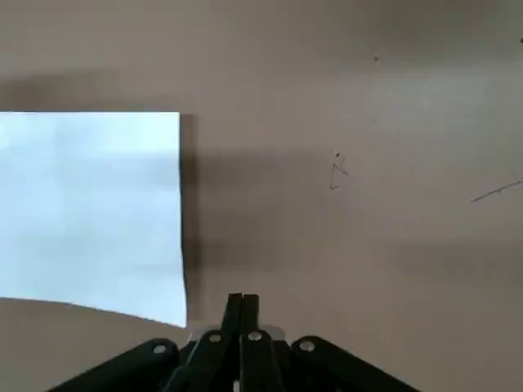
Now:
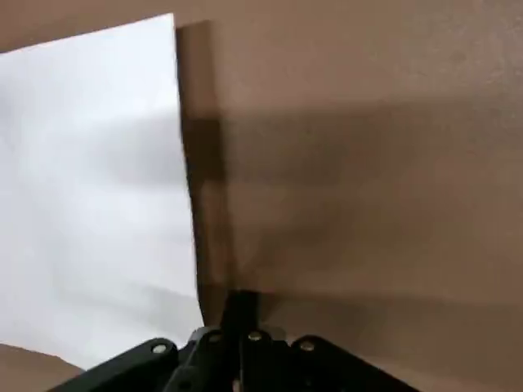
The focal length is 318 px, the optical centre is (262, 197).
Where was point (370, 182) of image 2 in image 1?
[253, 190]
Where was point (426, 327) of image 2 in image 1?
[275, 252]
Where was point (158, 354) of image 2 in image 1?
on the gripper
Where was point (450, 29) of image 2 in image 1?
[279, 136]
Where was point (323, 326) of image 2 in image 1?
[233, 257]
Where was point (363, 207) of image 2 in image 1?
[250, 200]
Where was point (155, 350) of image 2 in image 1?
on the gripper
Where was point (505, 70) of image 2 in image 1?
[296, 152]
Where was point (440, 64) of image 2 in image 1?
[276, 147]
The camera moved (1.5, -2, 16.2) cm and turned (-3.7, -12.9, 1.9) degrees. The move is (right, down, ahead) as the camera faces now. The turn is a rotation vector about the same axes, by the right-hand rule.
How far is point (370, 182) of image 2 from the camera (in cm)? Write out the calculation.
Same point in image 1: (253, 190)
Lens distortion: small
With the camera's turn undone = (253, 190) rotated by (3.7, 12.9, -1.9) degrees = (325, 168)
Disparity in x = 325 − 370 = -45 px
Pixels from centre = 325 − 262 = 63 px
Depth = (focal length × move right − pixels from centre × move ahead) ÷ disparity = (318 × 1.5 − 63 × 16.2) ÷ (-45) = (477 − 1020.6) ÷ (-45) = -543.6 ÷ (-45) = 12.1 cm
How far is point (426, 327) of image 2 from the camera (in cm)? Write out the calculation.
Same point in image 1: (275, 252)
Lens distortion: small
With the camera's turn undone = (275, 252) rotated by (3.7, 12.9, -1.9) degrees = (350, 231)
Disparity in y = 231 − 327 = -96 px
Pixels from centre = 231 − 197 = 34 px
Depth = (focal length × move down − pixels from centre × move ahead) ÷ disparity = (318 × (-2) − 34 × 16.2) ÷ (-96) = (-636 − 550.8) ÷ (-96) = -1186.8 ÷ (-96) = 12.4 cm
